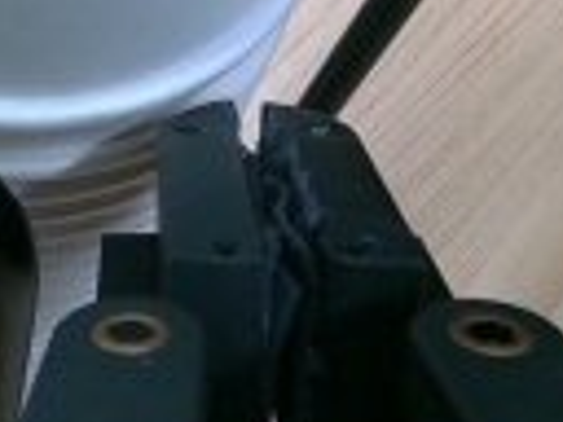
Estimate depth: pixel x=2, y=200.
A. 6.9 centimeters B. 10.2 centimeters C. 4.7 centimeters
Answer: A
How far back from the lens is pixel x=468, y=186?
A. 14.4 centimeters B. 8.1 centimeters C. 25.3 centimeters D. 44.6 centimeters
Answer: C
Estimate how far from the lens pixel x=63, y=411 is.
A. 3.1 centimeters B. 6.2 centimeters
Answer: B
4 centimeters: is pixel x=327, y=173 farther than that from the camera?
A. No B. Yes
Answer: B
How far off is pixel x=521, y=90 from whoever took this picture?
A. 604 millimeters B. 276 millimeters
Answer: B
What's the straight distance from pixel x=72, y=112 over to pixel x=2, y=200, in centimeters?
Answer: 1.7 centimeters.
